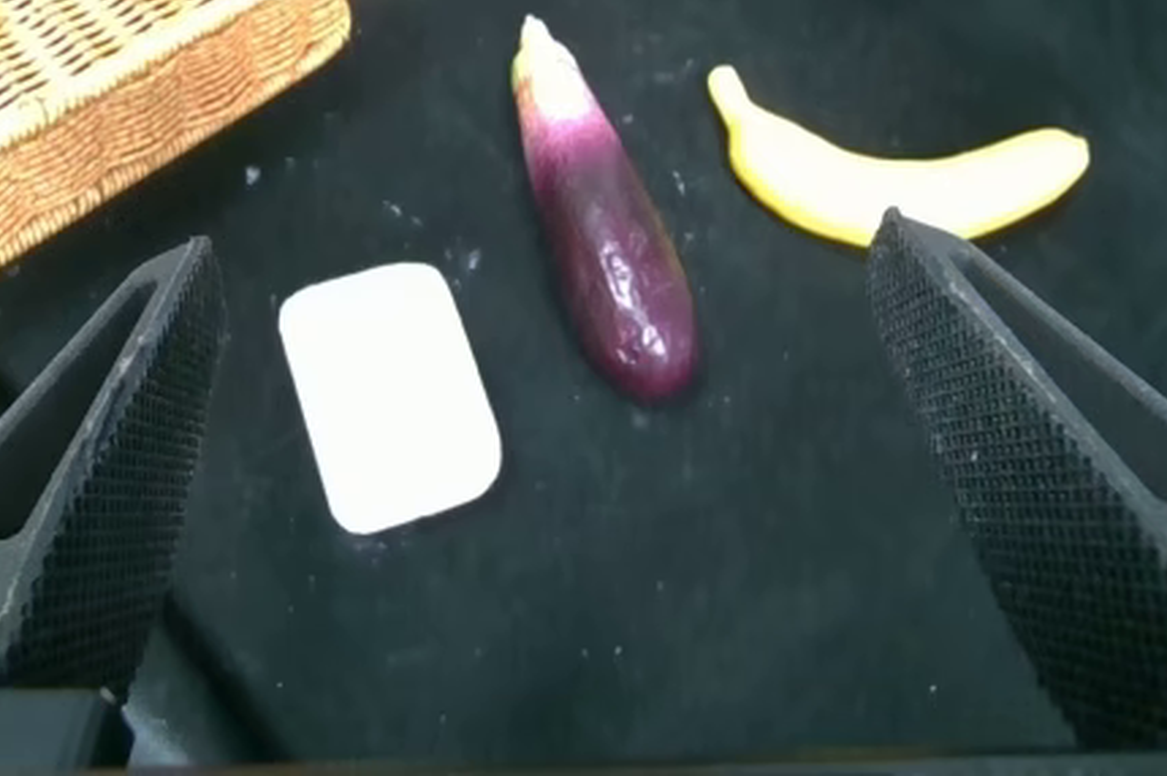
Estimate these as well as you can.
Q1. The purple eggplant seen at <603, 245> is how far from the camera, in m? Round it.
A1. 0.32 meters

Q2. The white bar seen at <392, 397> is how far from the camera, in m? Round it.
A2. 0.29 meters

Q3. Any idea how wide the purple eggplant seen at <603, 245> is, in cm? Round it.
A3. 4 centimeters

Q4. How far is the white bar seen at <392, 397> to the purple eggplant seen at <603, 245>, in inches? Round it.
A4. 4 inches

